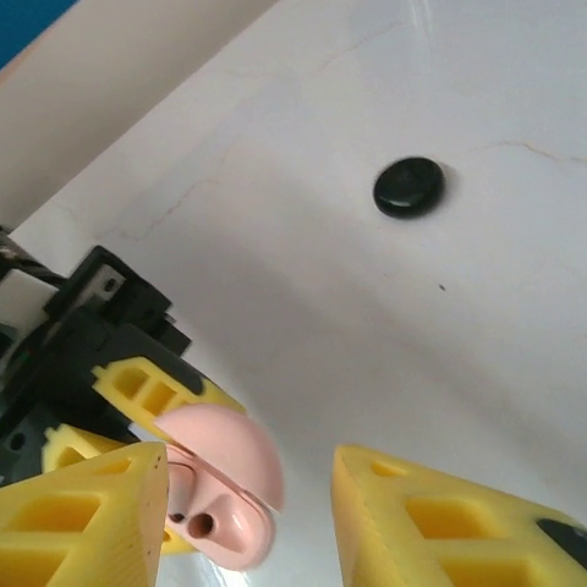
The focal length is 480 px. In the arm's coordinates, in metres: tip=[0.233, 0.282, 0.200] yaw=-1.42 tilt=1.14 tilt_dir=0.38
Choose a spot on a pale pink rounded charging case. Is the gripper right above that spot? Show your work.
Pale pink rounded charging case: pixel (223, 457)
Spot straight below the gripper: (417, 565)
Offset right in the image ≈ -0.023 m
Offset up in the image ≈ 0.013 m
Image right, in the arm's axes = (cos(yaw), sin(yaw)) = (cos(-1.42), sin(-1.42)) = (0.150, -0.989)
Image up, in the arm's axes = (-sin(yaw), cos(yaw)) = (0.989, 0.150)
Move = offset right × image right + offset up × image up = -0.023 × (0.150, -0.989) + 0.013 × (0.989, 0.150) = (0.009, 0.025) m
New position = tip + move = (0.233, 0.282) + (0.009, 0.025) = (0.242, 0.307) m
Distance to move = √(0.009² + 0.025²) = 0.027 m
Lined up (within 0.02 m)? 0.027 ≥ 0.02, so no
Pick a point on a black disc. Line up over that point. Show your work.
Black disc: pixel (410, 186)
Spot straight below the gripper: (417, 565)
Offset right in the image ≈ 0.043 m
Offset up in the image ≈ 0.224 m
Image right, in the arm's axes = (cos(yaw), sin(yaw)) = (cos(-1.42), sin(-1.42)) = (0.150, -0.989)
Image up, in the arm's axes = (-sin(yaw), cos(yaw)) = (0.989, 0.150)
Move = offset right × image right + offset up × image up = 0.043 × (0.150, -0.989) + 0.224 × (0.989, 0.150) = (0.228, -0.009) m
New position = tip + move = (0.233, 0.282) + (0.228, -0.009) = (0.461, 0.273) m
Distance to move = √(0.228² + (-0.009)²) = 0.228 m
Lined up before moving (within 0.02 m)? 0.228 ≥ 0.02, so no
